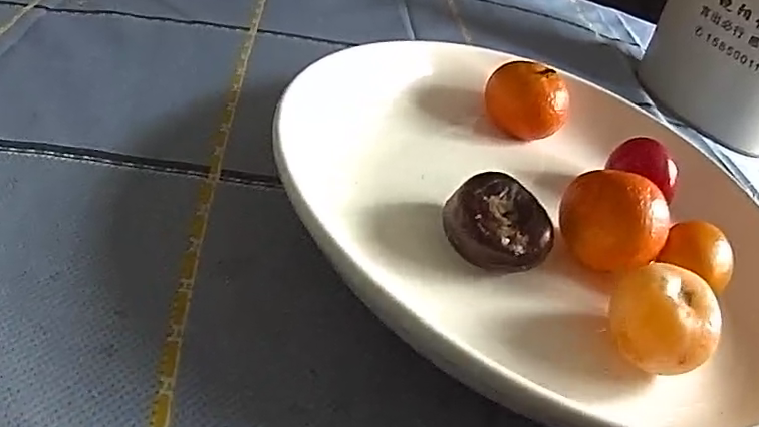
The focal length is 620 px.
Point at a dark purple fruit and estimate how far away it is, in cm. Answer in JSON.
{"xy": [495, 222], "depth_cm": 21.7}
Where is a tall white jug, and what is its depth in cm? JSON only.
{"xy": [751, 0], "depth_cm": 34.0}
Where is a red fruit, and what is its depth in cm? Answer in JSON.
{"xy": [640, 154], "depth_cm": 26.3}
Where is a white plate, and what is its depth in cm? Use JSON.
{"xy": [383, 127], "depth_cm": 28.7}
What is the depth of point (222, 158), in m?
0.266
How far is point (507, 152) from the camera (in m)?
0.301
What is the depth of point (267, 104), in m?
0.305
